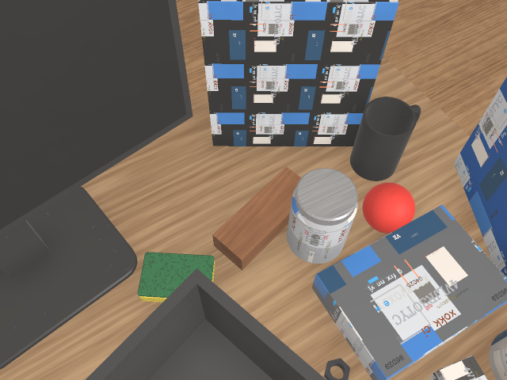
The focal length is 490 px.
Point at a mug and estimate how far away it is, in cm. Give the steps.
Pixel: (379, 147)
Edges: (369, 180), (396, 98)
Apparent span = sqrt((396 - 369)^2 + (180 - 98)^2) = 86 px
Physical span ≈ 12.0 cm
Distance = focal length * physical span / apparent span = 490 * 12.0 / 86 = 68.4 cm
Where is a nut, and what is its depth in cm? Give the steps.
Pixel: (339, 364)
Edges: (325, 368), (349, 368)
Apparent span = 349 - 325 = 24 px
Physical span ≈ 2.7 cm
Distance = focal length * physical span / apparent span = 490 * 2.7 / 24 = 55.1 cm
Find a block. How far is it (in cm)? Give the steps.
Pixel: (257, 220)
Edges: (247, 202), (279, 233)
Apparent span = sqrt((279 - 247)^2 + (233 - 202)^2) = 45 px
Physical span ≈ 5.8 cm
Distance = focal length * physical span / apparent span = 490 * 5.8 / 45 = 63.2 cm
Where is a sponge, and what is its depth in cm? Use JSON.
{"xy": [169, 273], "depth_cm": 60.6}
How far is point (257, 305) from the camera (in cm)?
61.1
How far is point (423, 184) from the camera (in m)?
0.707
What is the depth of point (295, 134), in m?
0.714
